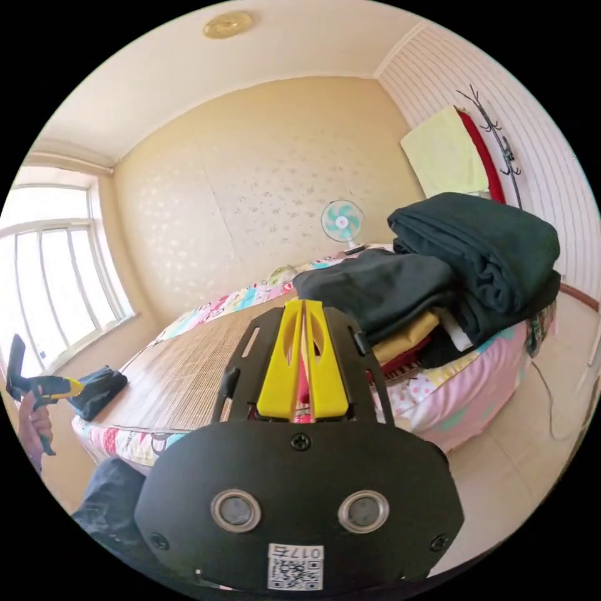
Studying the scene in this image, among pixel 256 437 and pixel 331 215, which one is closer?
pixel 256 437

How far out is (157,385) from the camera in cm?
53.5

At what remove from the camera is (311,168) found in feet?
4.811

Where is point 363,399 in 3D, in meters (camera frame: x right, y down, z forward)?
(0.025, 0.036, 0.061)

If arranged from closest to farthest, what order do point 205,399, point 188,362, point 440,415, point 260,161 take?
point 440,415
point 205,399
point 188,362
point 260,161

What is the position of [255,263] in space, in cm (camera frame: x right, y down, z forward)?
(-46.8, -47.3, 180.6)

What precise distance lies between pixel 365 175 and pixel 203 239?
74.99 inches

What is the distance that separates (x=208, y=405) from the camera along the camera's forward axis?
38.4 cm

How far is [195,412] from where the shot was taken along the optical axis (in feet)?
1.208

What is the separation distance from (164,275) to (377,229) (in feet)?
8.256

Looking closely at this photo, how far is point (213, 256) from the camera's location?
173.5 centimetres

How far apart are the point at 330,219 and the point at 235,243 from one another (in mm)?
1021

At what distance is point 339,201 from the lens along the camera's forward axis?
5.160ft

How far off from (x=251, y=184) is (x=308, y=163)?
24.96 inches

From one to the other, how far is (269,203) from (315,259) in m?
0.763

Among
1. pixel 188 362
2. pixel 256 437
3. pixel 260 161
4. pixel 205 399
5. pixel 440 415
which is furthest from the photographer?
pixel 260 161

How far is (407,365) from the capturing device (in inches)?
11.41

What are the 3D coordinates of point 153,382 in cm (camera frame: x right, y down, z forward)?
(-64.2, 33.1, 56.2)

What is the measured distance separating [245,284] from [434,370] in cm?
186.1

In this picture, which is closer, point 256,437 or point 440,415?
point 256,437

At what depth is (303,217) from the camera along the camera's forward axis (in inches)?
65.38

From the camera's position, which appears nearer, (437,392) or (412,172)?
(437,392)
